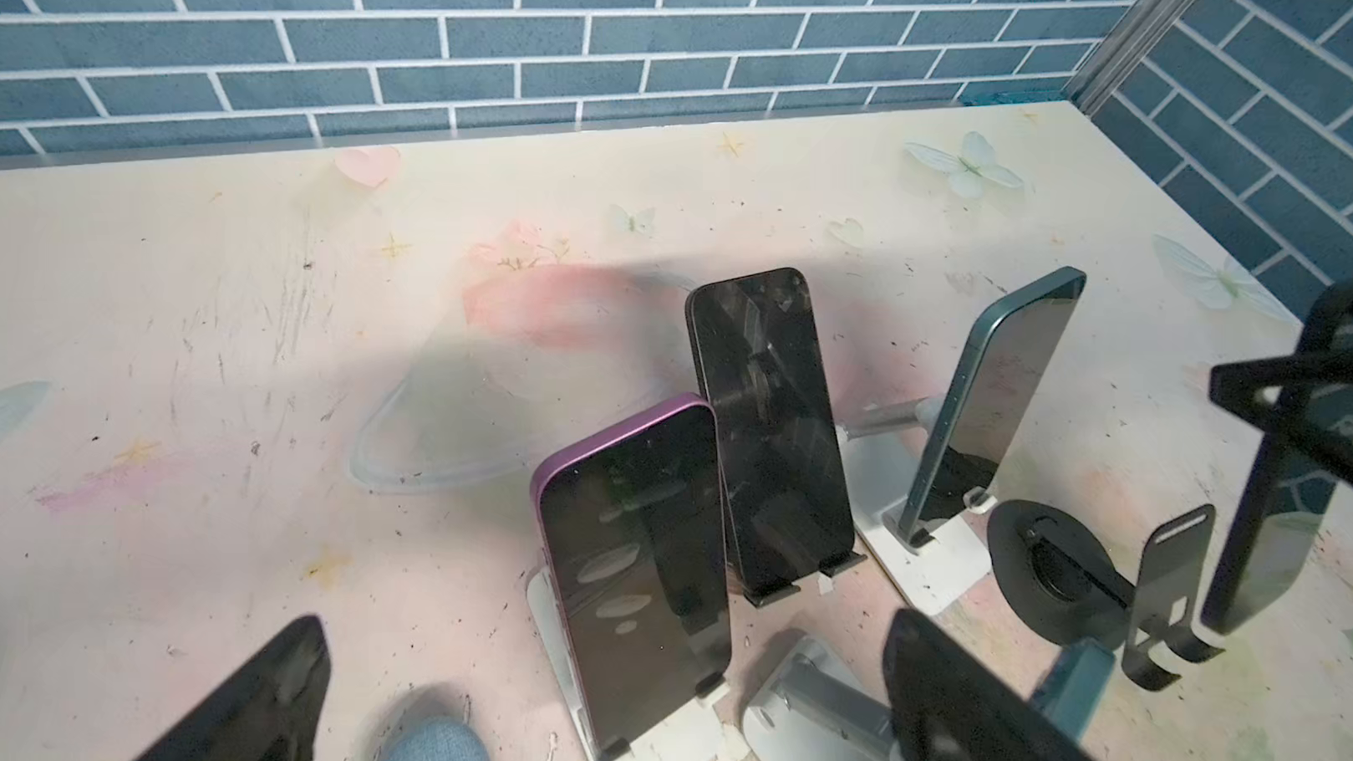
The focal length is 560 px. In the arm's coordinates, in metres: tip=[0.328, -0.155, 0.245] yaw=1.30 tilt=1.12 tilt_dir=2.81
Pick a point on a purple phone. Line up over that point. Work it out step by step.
Purple phone: at (625, 492)
Where the gripper would land: (533, 727)
Gap right in the image ≈ 0.021 m
Gap up in the image ≈ 0.055 m
Image right, in the arm's axes = (cos(yaw), sin(yaw)) = (cos(1.30), sin(1.30)) = (0.267, 0.964)
Image up, in the arm's axes = (-sin(yaw), cos(yaw)) = (-0.964, 0.267)
Move = gap right × image right + gap up × image up = 0.021 × (0.267, 0.964) + 0.055 × (-0.964, 0.267) = (-0.047, 0.035) m
Goal = tip + move = (0.328, -0.155) + (-0.047, 0.035) = (0.281, -0.120) m
Distance to move = √((-0.047)² + 0.035²) = 0.059 m
Lined up before the move (within 0.02 m)? 0.059 ≥ 0.02, so no
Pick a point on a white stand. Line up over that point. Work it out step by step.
White stand: at (937, 572)
Where the gripper would land: (533, 727)
Gap right in the image ≈ 0.242 m
Gap up in the image ≈ 0.071 m
Image right, in the arm's axes = (cos(yaw), sin(yaw)) = (cos(1.30), sin(1.30)) = (0.267, 0.964)
Image up, in the arm's axes = (-sin(yaw), cos(yaw)) = (-0.964, 0.267)
Move = gap right × image right + gap up × image up = 0.242 × (0.267, 0.964) + 0.071 × (-0.964, 0.267) = (-0.004, 0.252) m
Goal = tip + move = (0.328, -0.155) + (-0.004, 0.252) = (0.324, 0.097) m
Distance to move = √((-0.004)² + 0.252²) = 0.252 m
Lined up before the move (within 0.02 m)? 0.252 ≥ 0.02, so no
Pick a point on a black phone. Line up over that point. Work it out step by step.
Black phone: at (753, 332)
Where the gripper would land: (533, 727)
Gap right in the image ≈ 0.098 m
Gap up in the image ≈ 0.150 m
Image right, in the arm's axes = (cos(yaw), sin(yaw)) = (cos(1.30), sin(1.30)) = (0.267, 0.964)
Image up, in the arm's axes = (-sin(yaw), cos(yaw)) = (-0.964, 0.267)
Move = gap right × image right + gap up × image up = 0.098 × (0.267, 0.964) + 0.150 × (-0.964, 0.267) = (-0.118, 0.135) m
Goal = tip + move = (0.328, -0.155) + (-0.118, 0.135) = (0.210, -0.020) m
Distance to move = √((-0.118)² + 0.135²) = 0.179 m
Lined up before the move (within 0.02 m)? 0.179 ≥ 0.02, so no
